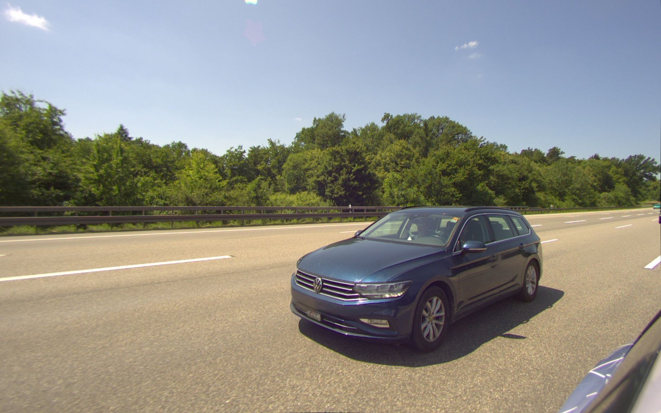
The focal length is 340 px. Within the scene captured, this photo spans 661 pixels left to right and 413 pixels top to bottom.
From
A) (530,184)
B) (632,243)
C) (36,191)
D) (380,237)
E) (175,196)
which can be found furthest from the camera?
(530,184)

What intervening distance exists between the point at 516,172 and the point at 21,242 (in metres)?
67.3

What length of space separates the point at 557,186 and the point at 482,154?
2662cm

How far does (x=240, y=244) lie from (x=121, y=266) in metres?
4.28

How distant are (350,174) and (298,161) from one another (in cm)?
4461

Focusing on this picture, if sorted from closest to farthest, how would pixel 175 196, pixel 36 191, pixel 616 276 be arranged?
pixel 616 276, pixel 36 191, pixel 175 196

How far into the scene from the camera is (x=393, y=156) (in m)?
60.8

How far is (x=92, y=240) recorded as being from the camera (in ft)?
40.2

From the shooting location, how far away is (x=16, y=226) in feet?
45.3

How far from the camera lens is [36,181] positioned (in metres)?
19.3

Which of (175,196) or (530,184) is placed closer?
(175,196)

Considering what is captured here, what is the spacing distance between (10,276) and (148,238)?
6.52 meters

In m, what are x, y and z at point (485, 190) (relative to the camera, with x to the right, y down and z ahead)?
(24.15, -1.70, 51.83)

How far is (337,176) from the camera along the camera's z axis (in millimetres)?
33990

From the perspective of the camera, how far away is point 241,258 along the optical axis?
8.80 m

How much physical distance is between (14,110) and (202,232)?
53.2ft

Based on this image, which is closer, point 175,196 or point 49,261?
point 49,261

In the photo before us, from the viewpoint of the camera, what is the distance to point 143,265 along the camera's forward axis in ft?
25.3

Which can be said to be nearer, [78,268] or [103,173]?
[78,268]

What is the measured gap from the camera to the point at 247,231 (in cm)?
1653

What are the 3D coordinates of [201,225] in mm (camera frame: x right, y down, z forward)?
(-6785, 1222, 18587)

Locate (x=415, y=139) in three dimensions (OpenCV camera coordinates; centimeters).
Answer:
(1716, -1172, 6575)

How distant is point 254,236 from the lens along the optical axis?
14156 millimetres
